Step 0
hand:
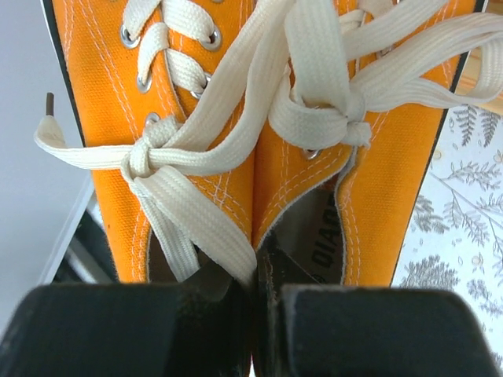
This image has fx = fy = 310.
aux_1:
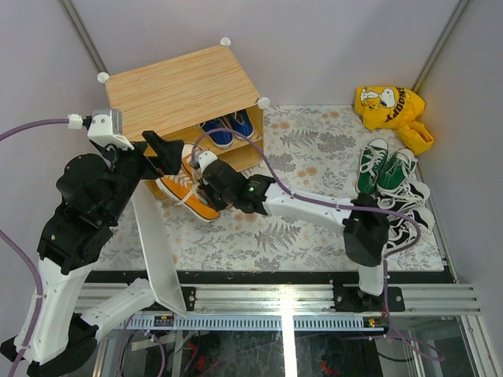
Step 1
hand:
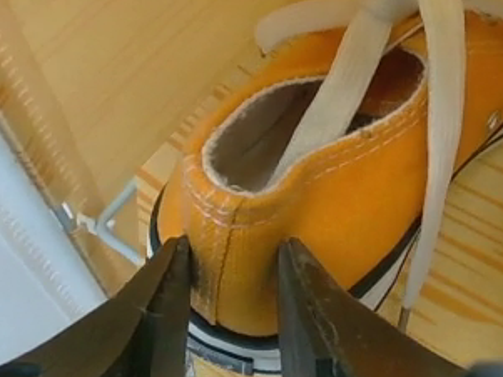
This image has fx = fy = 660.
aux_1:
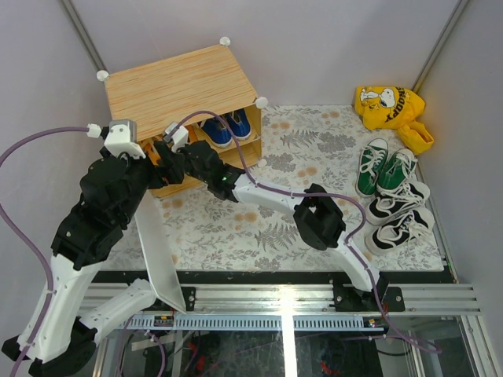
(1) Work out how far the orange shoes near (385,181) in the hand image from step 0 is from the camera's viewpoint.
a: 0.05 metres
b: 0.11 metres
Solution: b
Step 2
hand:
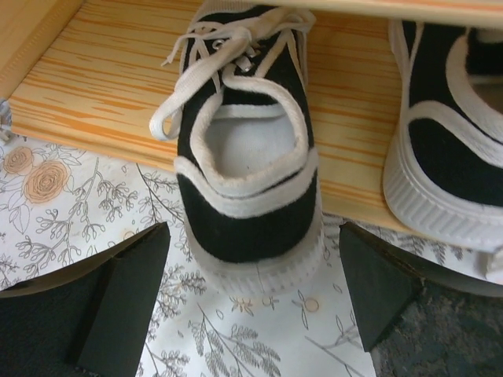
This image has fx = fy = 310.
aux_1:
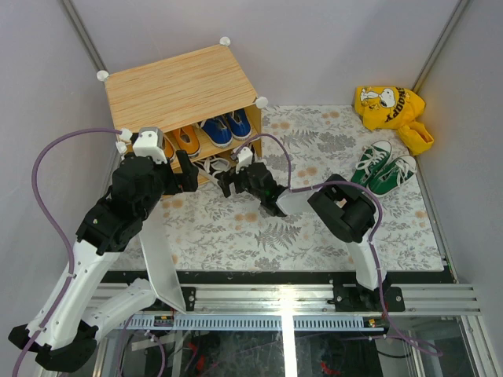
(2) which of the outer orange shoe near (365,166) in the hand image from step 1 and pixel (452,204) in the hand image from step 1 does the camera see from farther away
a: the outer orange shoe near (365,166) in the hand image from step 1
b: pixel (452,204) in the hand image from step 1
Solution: b
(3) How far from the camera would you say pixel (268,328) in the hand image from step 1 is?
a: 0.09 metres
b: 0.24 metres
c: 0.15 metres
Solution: c
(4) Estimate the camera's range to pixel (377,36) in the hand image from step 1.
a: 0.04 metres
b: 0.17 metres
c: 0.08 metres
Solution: b
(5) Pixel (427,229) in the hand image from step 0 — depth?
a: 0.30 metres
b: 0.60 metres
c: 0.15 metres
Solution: a
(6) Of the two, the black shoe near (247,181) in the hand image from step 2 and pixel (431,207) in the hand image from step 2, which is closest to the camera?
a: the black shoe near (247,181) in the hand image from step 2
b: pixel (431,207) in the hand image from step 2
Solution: a
